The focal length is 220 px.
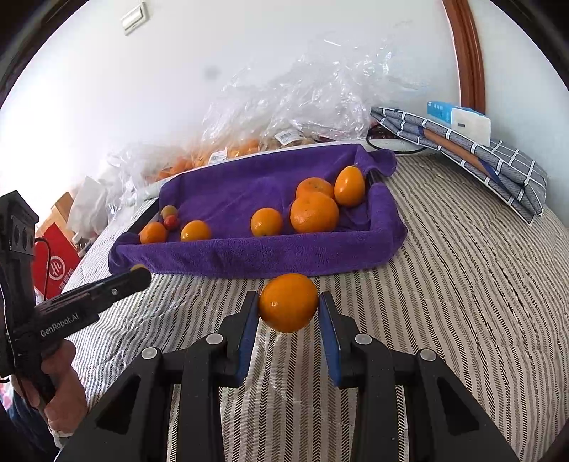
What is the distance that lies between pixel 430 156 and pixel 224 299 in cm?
38.4

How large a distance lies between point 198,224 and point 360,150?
8.86 inches

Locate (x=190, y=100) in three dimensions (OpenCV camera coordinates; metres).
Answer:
(-0.243, -0.355, 0.427)

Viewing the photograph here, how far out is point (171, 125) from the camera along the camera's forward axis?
468mm

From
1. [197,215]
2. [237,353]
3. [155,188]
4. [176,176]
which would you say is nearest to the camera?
[237,353]

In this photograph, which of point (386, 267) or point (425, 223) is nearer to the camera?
point (386, 267)

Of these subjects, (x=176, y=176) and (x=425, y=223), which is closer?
(x=425, y=223)

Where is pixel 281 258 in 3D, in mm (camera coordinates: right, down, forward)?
(-5, 13, 172)

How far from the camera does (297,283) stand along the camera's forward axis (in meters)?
0.109

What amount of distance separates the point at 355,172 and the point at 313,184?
0.149 ft

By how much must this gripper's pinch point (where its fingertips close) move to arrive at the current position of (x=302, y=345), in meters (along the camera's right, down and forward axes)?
(0.009, 0.033, 0.005)

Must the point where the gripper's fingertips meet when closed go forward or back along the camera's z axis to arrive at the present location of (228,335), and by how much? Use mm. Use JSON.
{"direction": "back", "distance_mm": 50}

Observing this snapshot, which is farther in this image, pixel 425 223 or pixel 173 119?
pixel 173 119

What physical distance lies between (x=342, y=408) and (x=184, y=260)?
184 mm

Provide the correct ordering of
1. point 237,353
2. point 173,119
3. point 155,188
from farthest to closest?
point 173,119
point 155,188
point 237,353

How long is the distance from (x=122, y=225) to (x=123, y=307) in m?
0.273

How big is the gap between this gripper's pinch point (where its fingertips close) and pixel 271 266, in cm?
5.5

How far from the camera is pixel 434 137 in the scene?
0.238 meters

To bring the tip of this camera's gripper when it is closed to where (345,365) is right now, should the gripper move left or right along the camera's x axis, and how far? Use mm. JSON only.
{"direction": "right", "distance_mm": 19}

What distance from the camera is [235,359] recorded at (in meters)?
0.068

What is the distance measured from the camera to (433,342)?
0.356ft

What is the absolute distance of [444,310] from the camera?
0.123m

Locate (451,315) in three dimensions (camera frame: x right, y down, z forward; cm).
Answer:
(11.7, 5.3, 11.8)

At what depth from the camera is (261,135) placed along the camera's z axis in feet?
1.393

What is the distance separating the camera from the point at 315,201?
18.4 cm

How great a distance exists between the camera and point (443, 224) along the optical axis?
18.2 cm

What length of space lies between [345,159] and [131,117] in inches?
24.45
